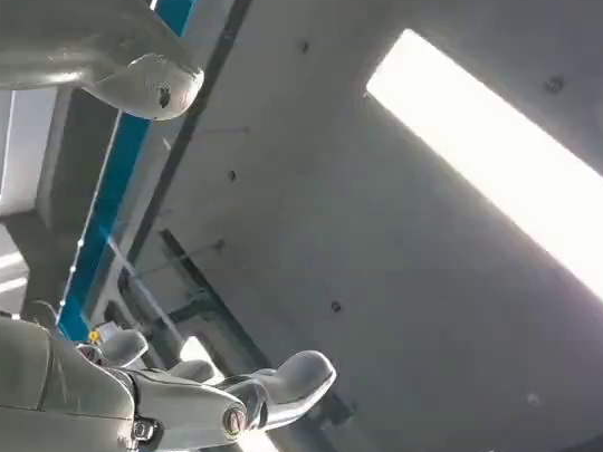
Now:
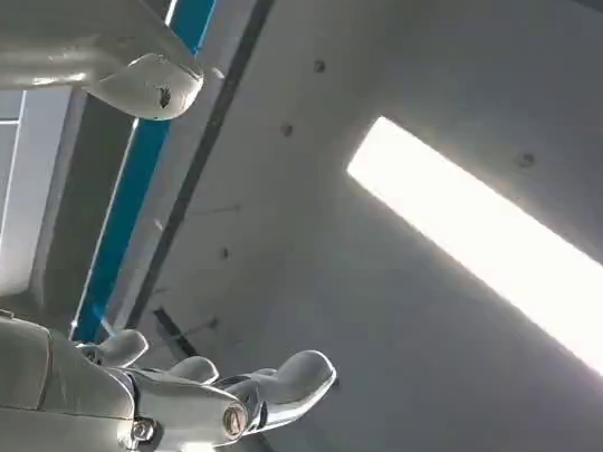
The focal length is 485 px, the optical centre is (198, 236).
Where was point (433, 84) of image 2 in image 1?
out of view
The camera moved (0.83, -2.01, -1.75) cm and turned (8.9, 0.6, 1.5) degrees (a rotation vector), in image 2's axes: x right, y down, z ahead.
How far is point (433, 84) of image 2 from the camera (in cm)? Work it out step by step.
Same point in image 1: out of view, so can't triangulate
Depth: about 177.3 cm
